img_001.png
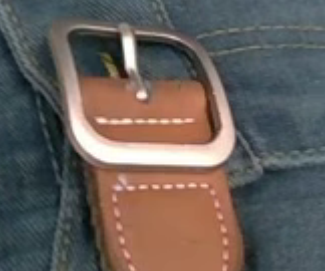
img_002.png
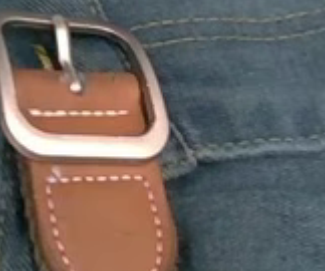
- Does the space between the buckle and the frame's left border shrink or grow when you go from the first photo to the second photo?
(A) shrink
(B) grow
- (A)
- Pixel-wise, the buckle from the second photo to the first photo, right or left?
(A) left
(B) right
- (B)
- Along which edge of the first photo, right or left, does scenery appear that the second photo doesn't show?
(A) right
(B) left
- (B)
